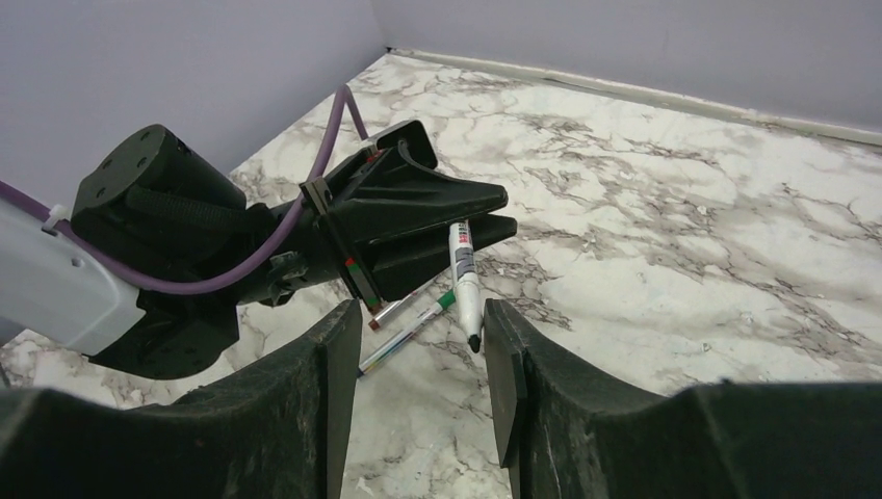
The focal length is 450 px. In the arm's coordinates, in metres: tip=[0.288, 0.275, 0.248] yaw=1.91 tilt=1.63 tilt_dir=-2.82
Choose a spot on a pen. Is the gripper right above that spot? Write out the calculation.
Pen: pixel (442, 304)
Where the gripper would land: (504, 498)
Gap right in the image ≈ -0.039 m
Gap up in the image ≈ 0.168 m
Image right, in the arm's axes = (cos(yaw), sin(yaw)) = (cos(1.91), sin(1.91)) = (-0.333, 0.943)
Image up, in the arm's axes = (-sin(yaw), cos(yaw)) = (-0.943, -0.333)
Move = gap right × image right + gap up × image up = -0.039 × (-0.333, 0.943) + 0.168 × (-0.943, -0.333) = (-0.145, -0.093) m
Goal = tip + move = (0.288, 0.275) + (-0.145, -0.093) = (0.143, 0.182) m
Distance to move = √((-0.145)² + (-0.093)²) = 0.172 m
Lined up (within 0.02 m)? 0.172 ≥ 0.02, so no
